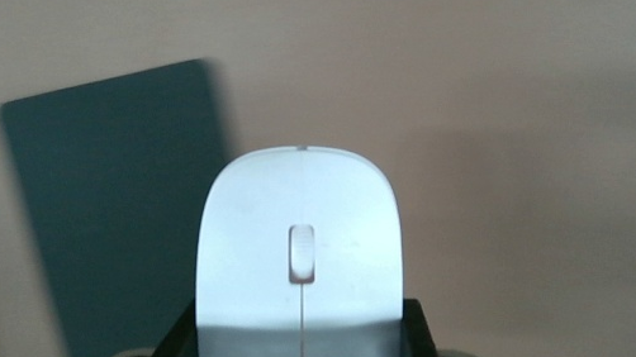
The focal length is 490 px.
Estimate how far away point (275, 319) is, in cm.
12.9
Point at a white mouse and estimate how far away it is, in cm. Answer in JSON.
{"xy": [300, 290], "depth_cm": 12.9}
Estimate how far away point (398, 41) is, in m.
0.256
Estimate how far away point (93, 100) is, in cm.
29.8
